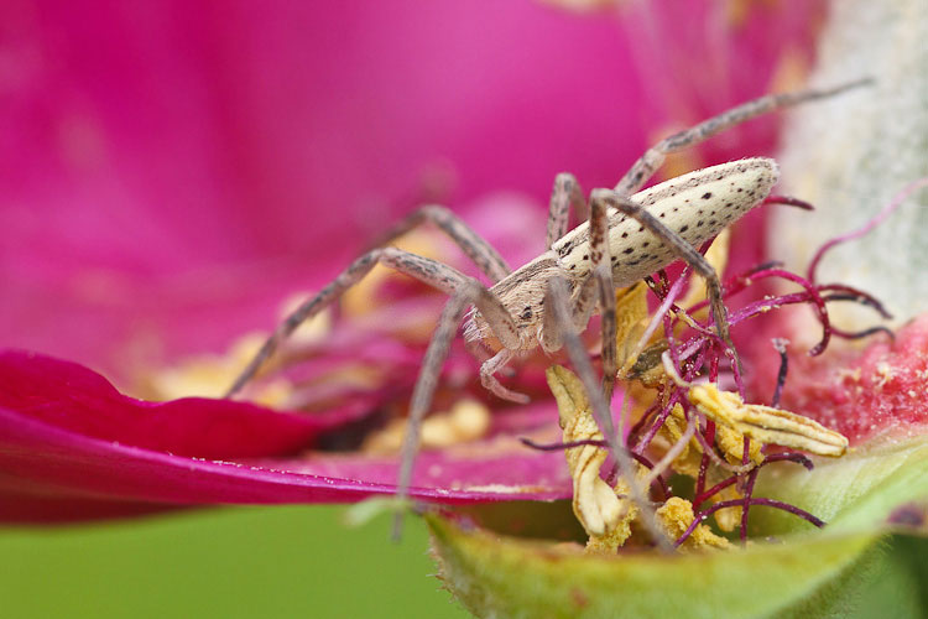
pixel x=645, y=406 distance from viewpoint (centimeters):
5
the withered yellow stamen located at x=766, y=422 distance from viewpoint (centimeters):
4
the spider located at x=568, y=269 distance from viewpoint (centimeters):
5
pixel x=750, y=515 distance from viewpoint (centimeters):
4
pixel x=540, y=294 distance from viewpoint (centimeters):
5
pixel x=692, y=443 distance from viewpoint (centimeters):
4
